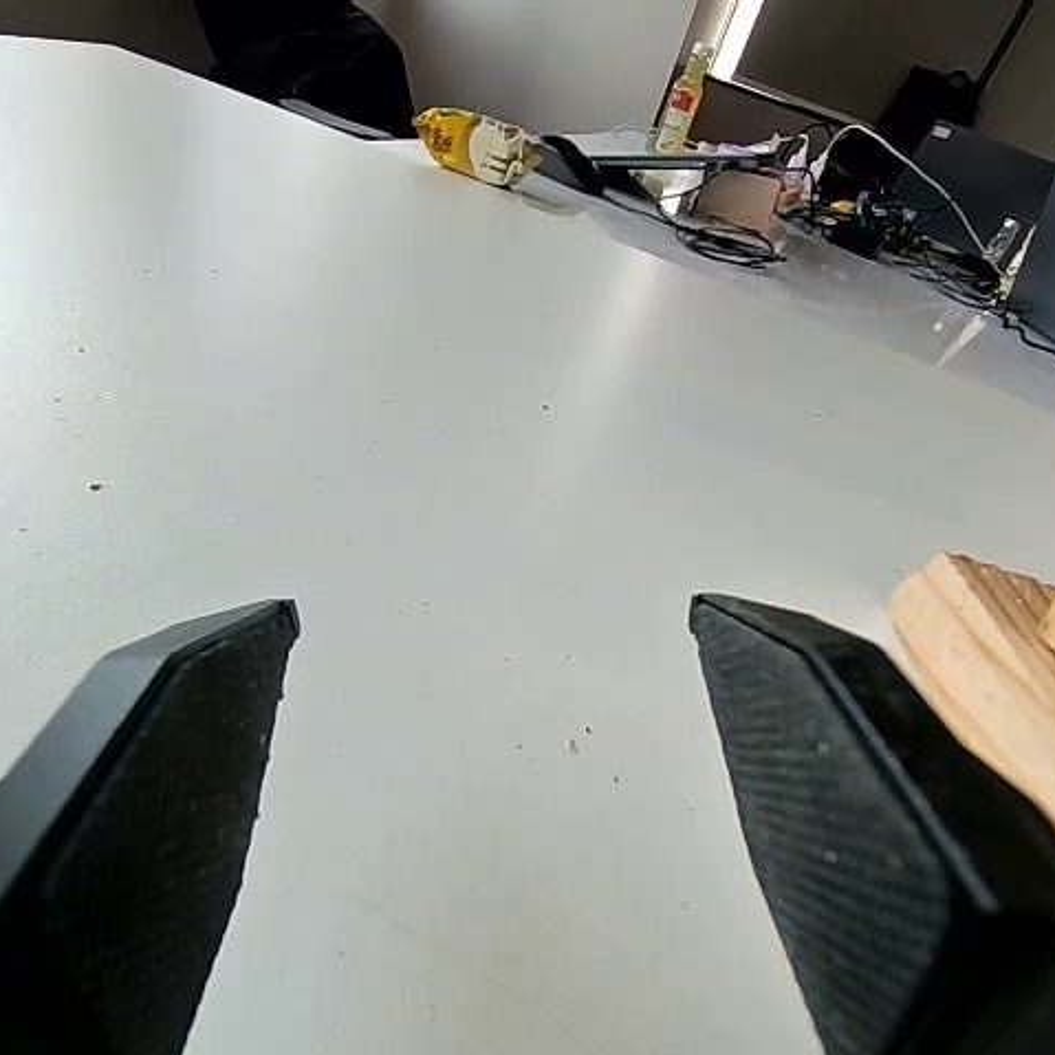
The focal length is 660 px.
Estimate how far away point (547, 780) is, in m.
0.128
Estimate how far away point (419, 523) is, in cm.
17.9
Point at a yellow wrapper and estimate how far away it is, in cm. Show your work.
Location: (474, 144)
Opposite edges: (415, 126), (532, 165)
Apparent span = √((532 − 415)² + (165 − 126)²) = 123 px
Physical span ≈ 10.3 cm
Depth = focal length × physical span ÷ apparent span = 660 × 10.3 ÷ 123 = 55.3 cm
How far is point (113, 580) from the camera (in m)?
0.136
